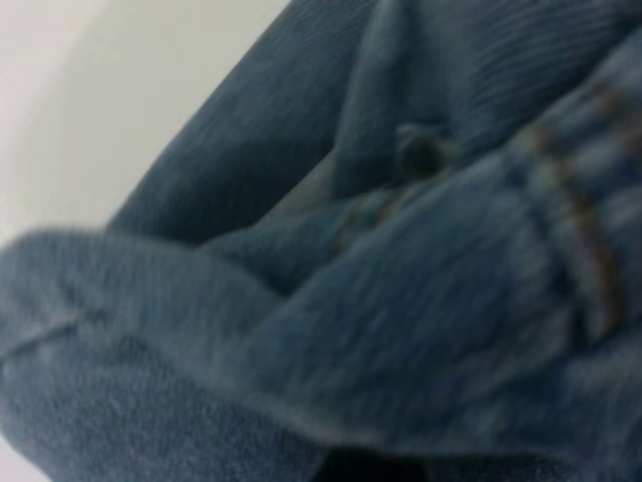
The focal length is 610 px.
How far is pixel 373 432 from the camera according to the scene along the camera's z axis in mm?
91

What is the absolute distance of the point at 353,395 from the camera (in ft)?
0.311
